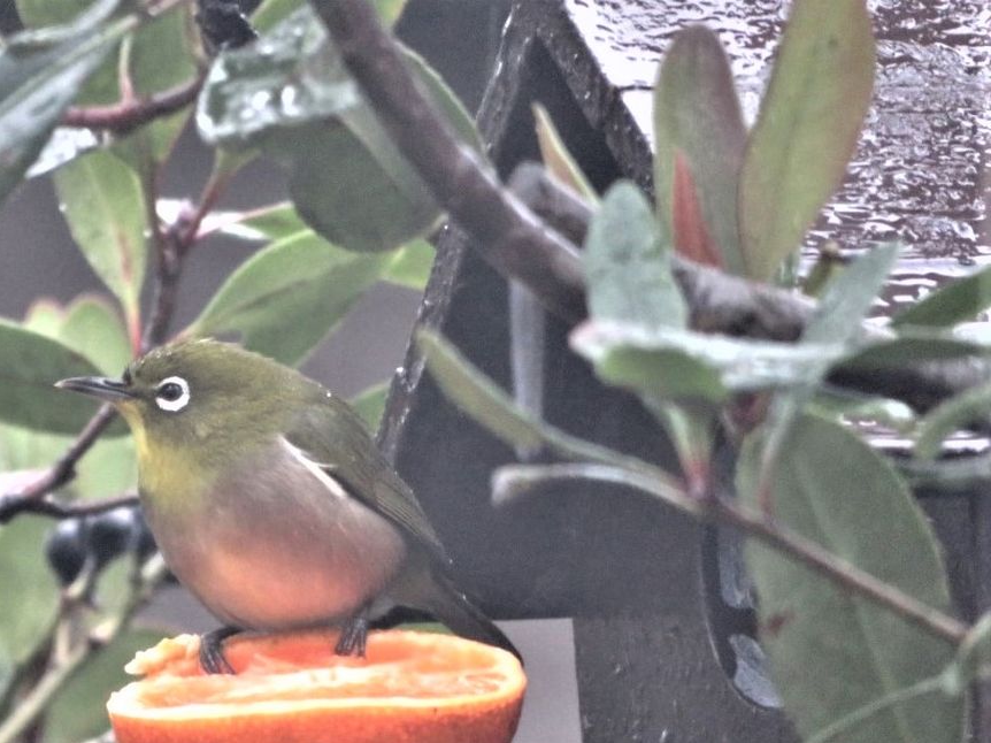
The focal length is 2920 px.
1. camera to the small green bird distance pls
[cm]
63.5 cm
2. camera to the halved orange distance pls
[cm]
53.9 cm
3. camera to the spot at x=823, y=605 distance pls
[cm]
44.8 cm
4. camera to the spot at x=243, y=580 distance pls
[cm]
62.0 cm
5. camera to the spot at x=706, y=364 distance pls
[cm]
38.8 cm
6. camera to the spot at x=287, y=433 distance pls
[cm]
65.4 cm
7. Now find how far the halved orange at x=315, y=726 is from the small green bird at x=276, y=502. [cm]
10.5 cm
